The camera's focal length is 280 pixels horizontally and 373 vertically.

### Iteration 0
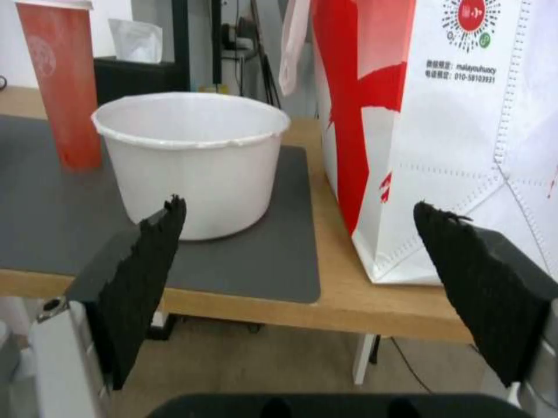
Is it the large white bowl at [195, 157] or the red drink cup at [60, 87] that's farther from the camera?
It would be the red drink cup.
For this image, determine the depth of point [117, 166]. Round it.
I'd estimate 30 cm.
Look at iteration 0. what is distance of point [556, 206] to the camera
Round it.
I'd estimate 25 cm.

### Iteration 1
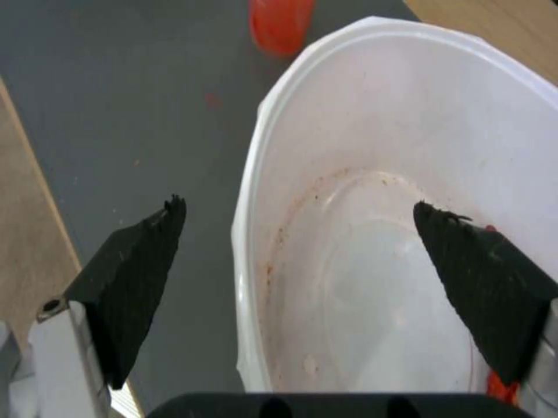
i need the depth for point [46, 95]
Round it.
21 cm.
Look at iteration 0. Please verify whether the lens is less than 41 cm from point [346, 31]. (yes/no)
yes
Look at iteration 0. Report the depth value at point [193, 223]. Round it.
I'd estimate 30 cm.

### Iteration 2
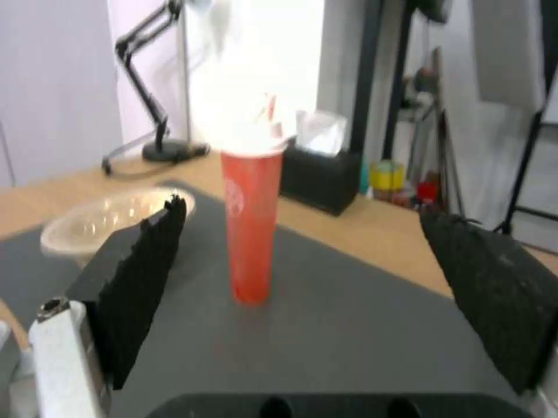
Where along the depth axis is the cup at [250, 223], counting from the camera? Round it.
That's 35 cm.
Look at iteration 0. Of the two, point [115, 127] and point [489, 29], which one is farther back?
Point [115, 127] lies farther out.
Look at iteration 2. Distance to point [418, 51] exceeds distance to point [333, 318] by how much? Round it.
Around 193 cm deeper.
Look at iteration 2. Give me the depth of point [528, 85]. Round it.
121 cm, roughly.
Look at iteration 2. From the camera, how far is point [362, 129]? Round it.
I'd estimate 84 cm.
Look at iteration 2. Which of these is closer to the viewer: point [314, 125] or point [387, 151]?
Going with point [314, 125].
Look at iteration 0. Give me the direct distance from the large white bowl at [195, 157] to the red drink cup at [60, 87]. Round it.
Around 27 cm, point to point.
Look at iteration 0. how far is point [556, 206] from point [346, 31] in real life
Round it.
Straight line: 23 cm.
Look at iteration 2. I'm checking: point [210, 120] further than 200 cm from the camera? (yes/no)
no
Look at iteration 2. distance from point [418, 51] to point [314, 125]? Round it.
Estimated: 213 cm.
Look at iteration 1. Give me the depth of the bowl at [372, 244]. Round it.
22 cm, roughly.
